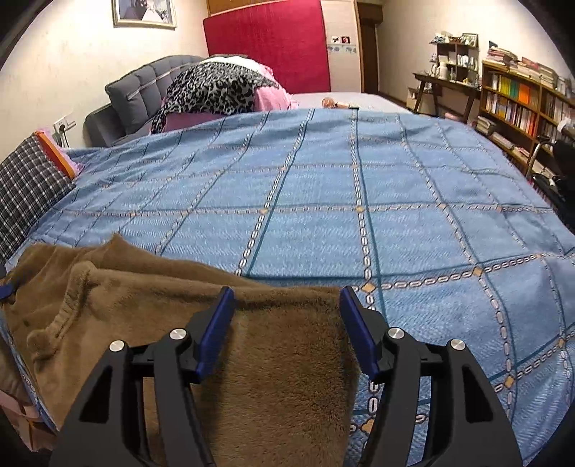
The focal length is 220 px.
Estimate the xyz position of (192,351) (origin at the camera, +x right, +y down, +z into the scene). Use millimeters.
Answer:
(-33, 41, 67)

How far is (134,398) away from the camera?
45mm

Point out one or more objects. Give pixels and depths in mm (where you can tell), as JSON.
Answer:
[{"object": "brown pants", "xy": [151, 305]}, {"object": "blue bedspread", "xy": [359, 186], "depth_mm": 326}]

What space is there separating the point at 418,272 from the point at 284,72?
3.426 metres

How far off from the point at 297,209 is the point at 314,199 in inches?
1.26

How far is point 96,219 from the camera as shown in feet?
1.173

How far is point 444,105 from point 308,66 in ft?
6.729

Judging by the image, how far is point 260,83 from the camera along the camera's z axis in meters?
0.937

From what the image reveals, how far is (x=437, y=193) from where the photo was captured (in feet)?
0.957

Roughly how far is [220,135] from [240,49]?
317.1 centimetres

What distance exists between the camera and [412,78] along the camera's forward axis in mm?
2745

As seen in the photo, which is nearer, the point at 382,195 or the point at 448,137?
the point at 382,195

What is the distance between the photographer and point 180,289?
0.151 m

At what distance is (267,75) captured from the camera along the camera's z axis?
5.220 ft

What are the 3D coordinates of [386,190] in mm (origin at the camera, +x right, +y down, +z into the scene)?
(155, -71, 313)

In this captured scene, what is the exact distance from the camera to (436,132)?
18.14 inches

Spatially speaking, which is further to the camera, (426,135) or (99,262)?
(426,135)

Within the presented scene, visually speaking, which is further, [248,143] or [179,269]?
[248,143]
